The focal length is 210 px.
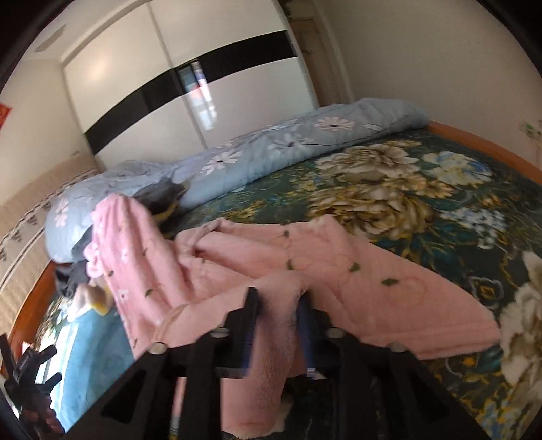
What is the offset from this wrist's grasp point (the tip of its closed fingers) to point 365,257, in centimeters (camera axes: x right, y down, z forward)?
(10.3, -1.5, 9.5)

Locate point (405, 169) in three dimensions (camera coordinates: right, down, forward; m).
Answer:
(0.313, -0.166, 0.406)

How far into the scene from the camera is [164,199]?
0.548 metres

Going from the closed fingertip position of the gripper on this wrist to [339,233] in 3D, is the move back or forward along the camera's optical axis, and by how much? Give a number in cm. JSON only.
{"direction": "forward", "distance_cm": 12.9}

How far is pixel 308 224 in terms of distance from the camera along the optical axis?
317 millimetres

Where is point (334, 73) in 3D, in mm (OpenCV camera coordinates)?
(996, -2743, 2546)

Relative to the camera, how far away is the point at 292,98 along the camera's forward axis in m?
1.519

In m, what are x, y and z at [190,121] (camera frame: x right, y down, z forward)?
(-0.719, -1.002, 1.469)

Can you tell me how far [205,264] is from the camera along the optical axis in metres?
0.307

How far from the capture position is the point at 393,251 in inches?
10.01

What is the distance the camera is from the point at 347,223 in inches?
13.19

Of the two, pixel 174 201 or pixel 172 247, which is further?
pixel 174 201

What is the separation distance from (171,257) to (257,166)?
15.37 inches

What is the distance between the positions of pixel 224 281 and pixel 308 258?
0.389 feet

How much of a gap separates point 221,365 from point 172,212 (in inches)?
23.39

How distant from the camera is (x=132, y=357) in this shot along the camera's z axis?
24.9cm

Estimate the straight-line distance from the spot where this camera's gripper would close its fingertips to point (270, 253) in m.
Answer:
0.160

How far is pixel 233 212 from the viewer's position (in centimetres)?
51.1

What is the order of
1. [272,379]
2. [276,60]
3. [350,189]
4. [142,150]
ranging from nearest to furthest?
[272,379]
[350,189]
[276,60]
[142,150]

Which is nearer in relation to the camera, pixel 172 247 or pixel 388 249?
pixel 388 249

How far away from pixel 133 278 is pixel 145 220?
0.454ft

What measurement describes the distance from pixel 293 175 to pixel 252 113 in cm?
135.4

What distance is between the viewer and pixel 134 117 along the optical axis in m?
1.303

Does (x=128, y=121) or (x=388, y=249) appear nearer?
(x=388, y=249)

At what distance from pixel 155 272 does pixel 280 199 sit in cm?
31.4

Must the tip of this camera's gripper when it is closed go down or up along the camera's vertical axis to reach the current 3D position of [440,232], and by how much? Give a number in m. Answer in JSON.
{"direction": "up", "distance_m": 0.047}

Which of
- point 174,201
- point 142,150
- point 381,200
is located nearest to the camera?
point 381,200
